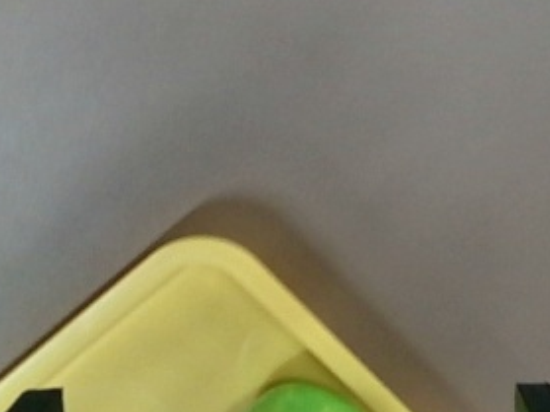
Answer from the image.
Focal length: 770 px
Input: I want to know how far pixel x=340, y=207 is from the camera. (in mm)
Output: 411 mm
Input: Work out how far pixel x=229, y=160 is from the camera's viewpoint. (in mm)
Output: 403 mm
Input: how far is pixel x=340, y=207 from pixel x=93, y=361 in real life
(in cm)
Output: 16.4 cm
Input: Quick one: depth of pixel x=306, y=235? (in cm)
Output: 41.8 cm
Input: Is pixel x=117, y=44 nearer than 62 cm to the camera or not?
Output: yep
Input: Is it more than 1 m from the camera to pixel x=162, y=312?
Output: nope
